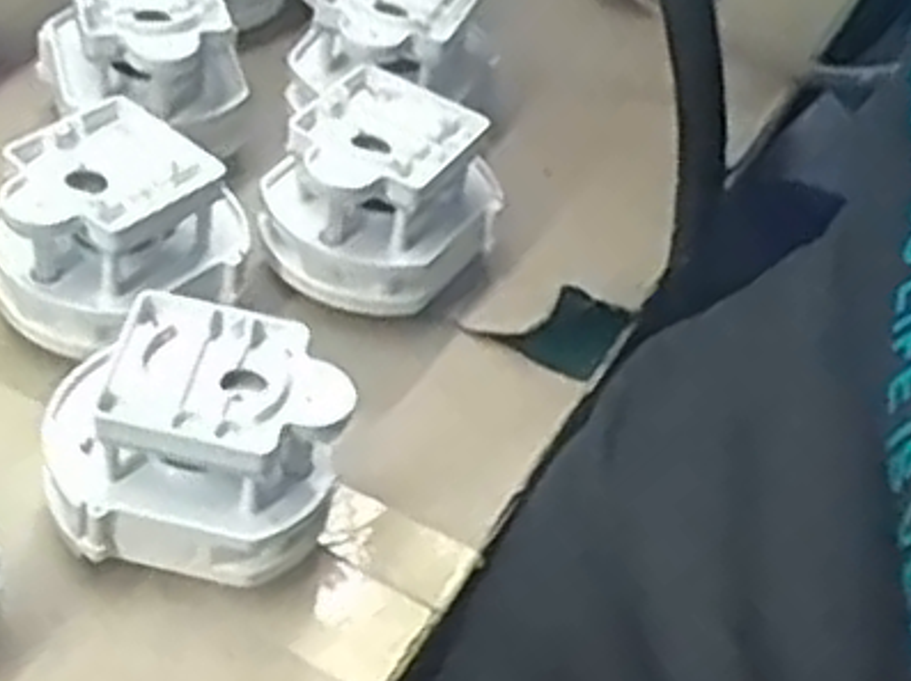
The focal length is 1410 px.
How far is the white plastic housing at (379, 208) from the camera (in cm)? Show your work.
Opposite edges: (379, 69), (379, 320)
Real size ≈ 7.3 cm
Size in the image = 320 - 69 = 251 px
Depth = focal length × real size / size in the image = 1410 × 7.3 / 251 = 41.0 cm
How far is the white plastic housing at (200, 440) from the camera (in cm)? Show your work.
Opposite edges: (41, 426), (348, 426)
Real size ≈ 7.5 cm
Size in the image = 348 - 41 = 307 px
Depth = focal length × real size / size in the image = 1410 × 7.5 / 307 = 34.4 cm
